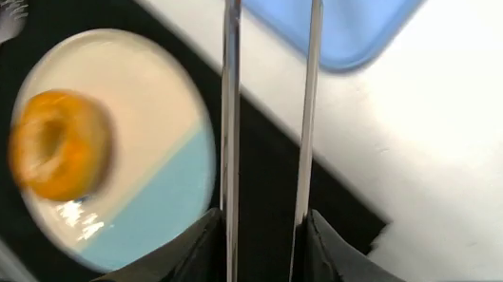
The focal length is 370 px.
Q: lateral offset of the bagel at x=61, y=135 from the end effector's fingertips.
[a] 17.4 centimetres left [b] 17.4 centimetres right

[a] 17.4 centimetres left

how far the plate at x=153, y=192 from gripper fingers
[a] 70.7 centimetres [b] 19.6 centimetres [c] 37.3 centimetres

[b] 19.6 centimetres

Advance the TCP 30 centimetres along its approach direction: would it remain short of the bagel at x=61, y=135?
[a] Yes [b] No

[b] No

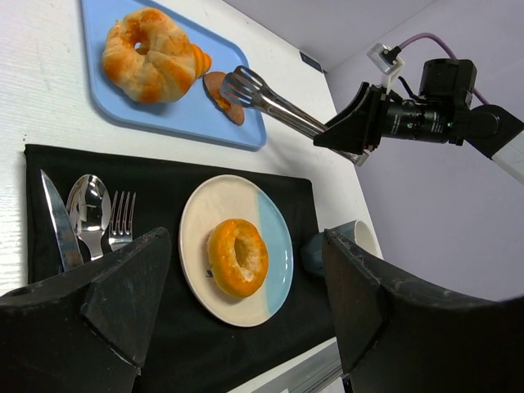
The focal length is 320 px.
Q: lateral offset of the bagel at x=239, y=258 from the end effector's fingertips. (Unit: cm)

1.6 centimetres left.

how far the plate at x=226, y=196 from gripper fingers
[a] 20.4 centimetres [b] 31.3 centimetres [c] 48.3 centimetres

[b] 31.3 centimetres

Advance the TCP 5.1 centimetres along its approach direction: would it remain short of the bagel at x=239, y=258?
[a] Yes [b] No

[a] Yes

